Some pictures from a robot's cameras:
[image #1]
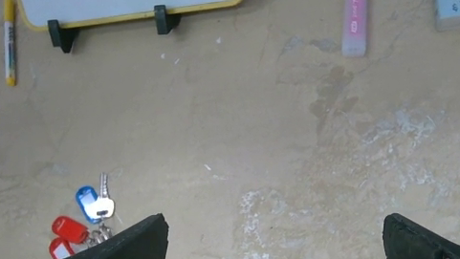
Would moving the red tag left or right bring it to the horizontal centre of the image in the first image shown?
right
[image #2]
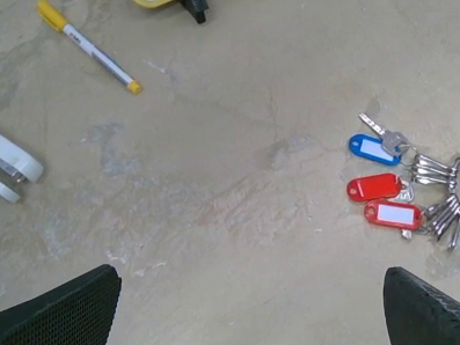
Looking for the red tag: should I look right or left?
right
